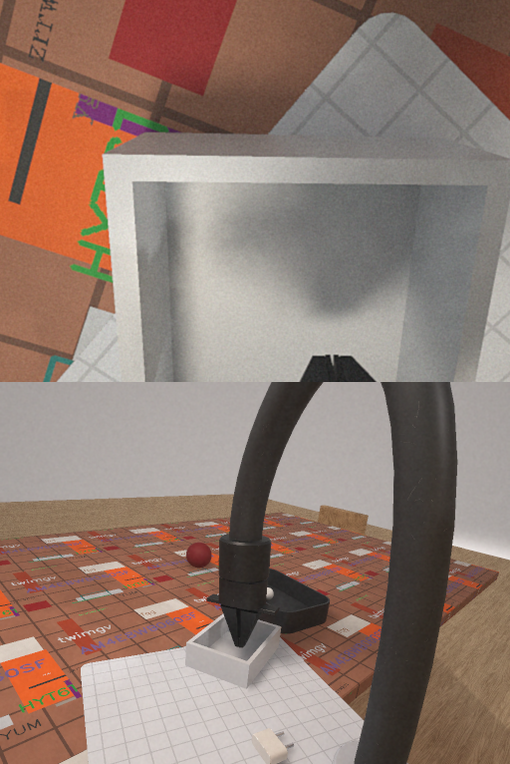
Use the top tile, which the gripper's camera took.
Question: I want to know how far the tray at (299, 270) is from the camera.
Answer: 145 millimeters

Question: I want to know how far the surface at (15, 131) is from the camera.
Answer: 133 millimeters

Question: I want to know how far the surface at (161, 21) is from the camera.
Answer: 124 millimeters

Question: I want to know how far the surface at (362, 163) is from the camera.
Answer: 97 millimeters

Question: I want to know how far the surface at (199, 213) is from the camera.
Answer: 139 millimeters

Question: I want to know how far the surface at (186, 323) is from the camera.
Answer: 151 millimeters

